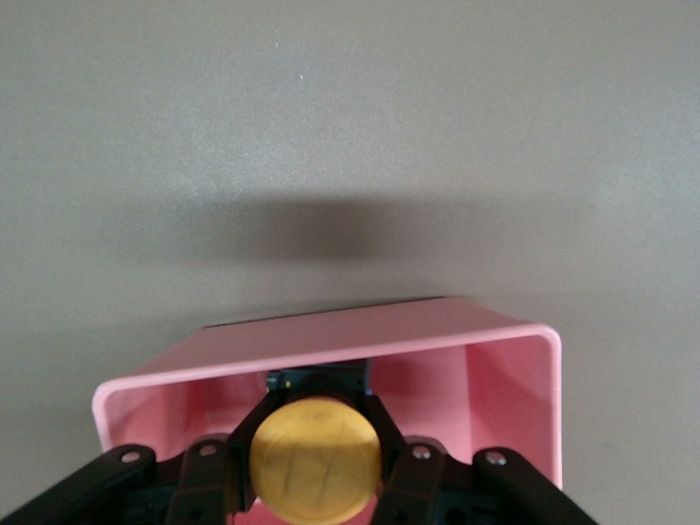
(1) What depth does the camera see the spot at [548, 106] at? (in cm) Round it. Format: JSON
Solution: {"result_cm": 19}
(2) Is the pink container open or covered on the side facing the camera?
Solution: It is open on the side facing the camera.
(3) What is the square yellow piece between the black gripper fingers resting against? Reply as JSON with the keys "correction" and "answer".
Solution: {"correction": "The yellow piece is round, not square.", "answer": "I can't tell for sure what it rests against, but it appears in front of the pink container."}
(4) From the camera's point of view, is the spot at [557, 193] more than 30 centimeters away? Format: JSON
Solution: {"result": false}
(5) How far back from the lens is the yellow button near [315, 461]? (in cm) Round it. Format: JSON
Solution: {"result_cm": 12}
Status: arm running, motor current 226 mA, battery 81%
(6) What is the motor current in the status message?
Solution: 226 mA
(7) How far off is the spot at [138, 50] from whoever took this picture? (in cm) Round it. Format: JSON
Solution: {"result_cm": 18}
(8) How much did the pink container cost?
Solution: Can't tell from the photo.
